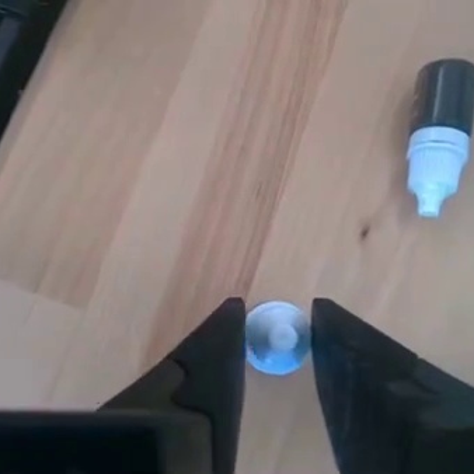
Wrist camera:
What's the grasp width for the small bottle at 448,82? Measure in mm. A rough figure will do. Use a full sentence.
Edge to edge, the small bottle at 448,82 spans 16 millimetres.
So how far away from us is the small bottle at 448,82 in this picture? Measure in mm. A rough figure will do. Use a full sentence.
The distance between the lens and the small bottle at 448,82 is 137 millimetres.
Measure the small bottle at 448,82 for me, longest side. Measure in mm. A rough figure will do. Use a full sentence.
The maximum extent of the small bottle at 448,82 is roughly 49 millimetres.
